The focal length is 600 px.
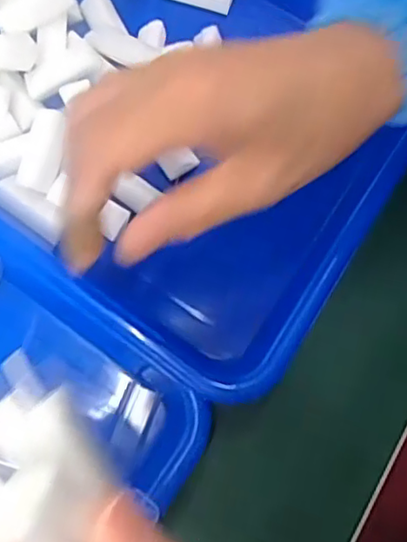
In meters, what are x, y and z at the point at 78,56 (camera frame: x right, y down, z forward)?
(-0.075, -0.129, 0.343)

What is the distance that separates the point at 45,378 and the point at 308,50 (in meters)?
0.212

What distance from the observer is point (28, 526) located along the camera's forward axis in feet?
0.521

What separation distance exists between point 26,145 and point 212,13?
0.151 m

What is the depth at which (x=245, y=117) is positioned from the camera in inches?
8.18

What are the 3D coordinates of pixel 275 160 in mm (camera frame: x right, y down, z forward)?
(26, -41, 221)

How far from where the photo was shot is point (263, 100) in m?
0.206

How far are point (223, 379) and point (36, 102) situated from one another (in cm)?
19.0

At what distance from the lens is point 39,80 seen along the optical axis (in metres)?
0.343

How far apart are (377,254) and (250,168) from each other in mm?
191

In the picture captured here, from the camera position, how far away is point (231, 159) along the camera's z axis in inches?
8.65

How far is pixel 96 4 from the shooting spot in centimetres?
36.2

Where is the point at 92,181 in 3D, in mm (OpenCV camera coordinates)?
(-39, -31, 206)

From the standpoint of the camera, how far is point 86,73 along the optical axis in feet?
1.121

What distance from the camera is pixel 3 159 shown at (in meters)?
0.331

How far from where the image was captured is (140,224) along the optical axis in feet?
0.771

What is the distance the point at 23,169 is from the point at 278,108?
0.178m
